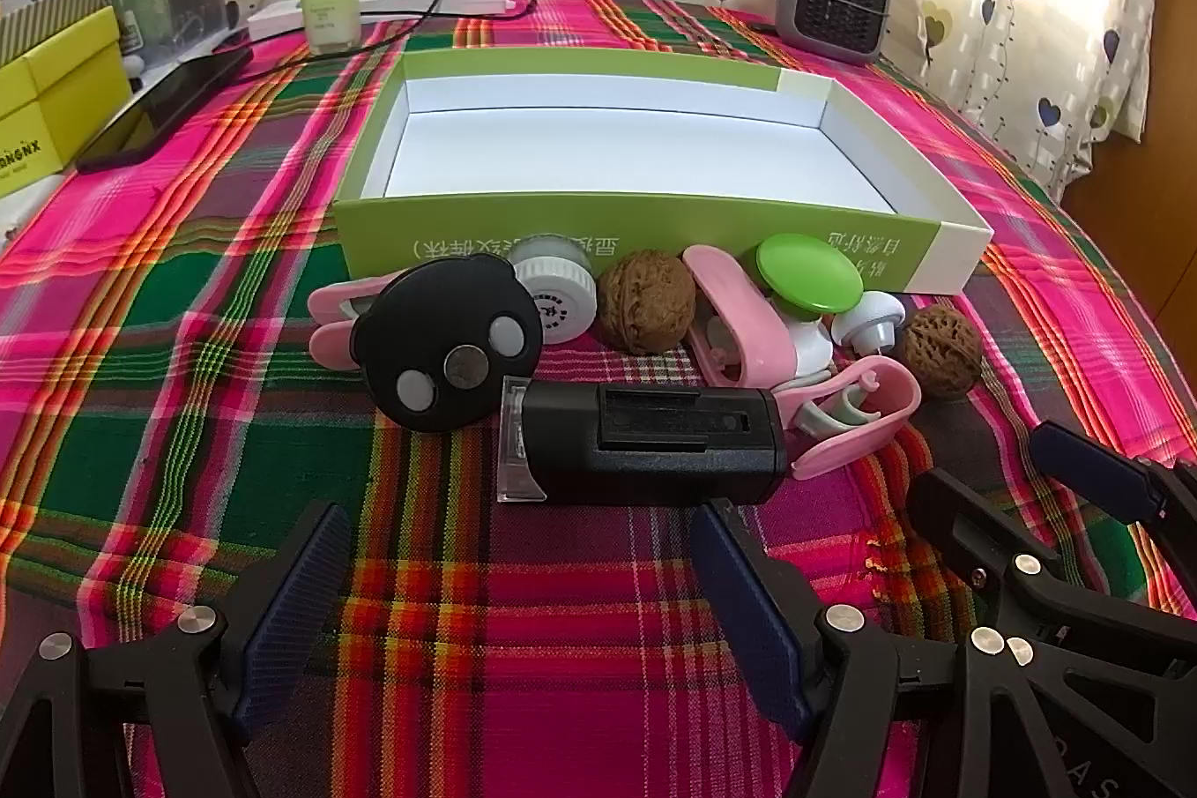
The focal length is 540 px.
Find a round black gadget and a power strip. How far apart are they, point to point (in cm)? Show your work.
Round black gadget: pixel (447, 354), depth ≈ 12.6 cm
Power strip: pixel (425, 1), depth ≈ 40.1 cm
Offset across the image ≈ 33.0 cm
Depth offset = 40.1 − 12.6 = 27.5 cm
Total distance = √(offset across the image² + depth offset²) = √(33.0² + 27.5²) = 43.0 cm
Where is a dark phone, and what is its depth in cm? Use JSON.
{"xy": [169, 107], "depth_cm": 27.9}
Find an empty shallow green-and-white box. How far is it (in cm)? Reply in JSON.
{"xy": [654, 226], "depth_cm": 14.9}
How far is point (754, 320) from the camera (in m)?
0.131
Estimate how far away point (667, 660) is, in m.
0.098
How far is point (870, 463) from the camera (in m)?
0.126
